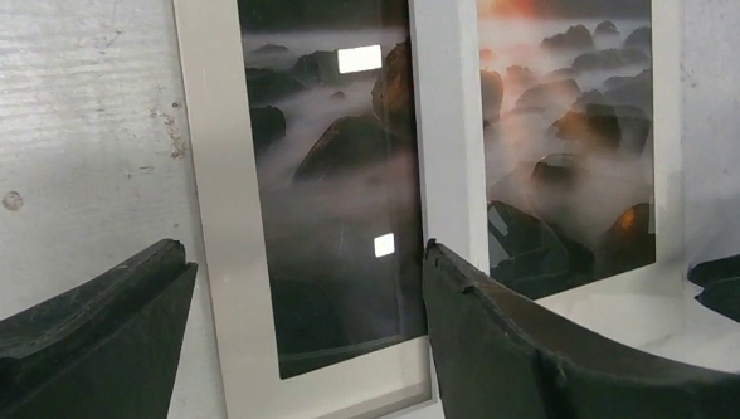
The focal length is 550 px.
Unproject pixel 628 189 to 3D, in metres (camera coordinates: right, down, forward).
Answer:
(0.155, -0.012, 0.342)

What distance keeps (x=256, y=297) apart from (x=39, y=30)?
13.2 cm

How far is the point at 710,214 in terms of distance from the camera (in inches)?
15.37

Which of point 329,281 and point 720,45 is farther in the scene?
point 720,45

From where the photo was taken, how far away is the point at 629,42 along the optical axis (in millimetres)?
328

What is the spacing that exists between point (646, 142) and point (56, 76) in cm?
32.3

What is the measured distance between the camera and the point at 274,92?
0.224m

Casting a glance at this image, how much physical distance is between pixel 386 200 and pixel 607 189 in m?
0.151

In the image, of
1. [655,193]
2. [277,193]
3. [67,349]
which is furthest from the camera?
[655,193]

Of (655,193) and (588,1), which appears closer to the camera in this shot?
(588,1)

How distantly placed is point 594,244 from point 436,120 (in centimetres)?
14.8

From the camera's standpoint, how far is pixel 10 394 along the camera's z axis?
6.3 cm

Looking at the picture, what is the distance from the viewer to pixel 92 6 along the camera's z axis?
7.35 inches

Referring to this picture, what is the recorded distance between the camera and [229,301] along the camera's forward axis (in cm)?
22.5

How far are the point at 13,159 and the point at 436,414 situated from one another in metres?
0.225

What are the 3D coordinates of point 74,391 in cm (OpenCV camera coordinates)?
(-4.5, 2.8, 7.9)

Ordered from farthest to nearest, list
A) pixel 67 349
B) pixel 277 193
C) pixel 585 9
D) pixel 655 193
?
1. pixel 655 193
2. pixel 585 9
3. pixel 277 193
4. pixel 67 349

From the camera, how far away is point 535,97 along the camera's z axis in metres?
0.296

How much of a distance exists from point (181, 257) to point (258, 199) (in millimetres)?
92

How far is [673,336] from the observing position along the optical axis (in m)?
0.383

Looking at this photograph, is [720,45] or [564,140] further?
[720,45]

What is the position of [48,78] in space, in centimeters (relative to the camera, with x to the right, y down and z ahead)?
(-11.5, -4.7, 18.2)

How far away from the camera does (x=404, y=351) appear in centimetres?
27.2
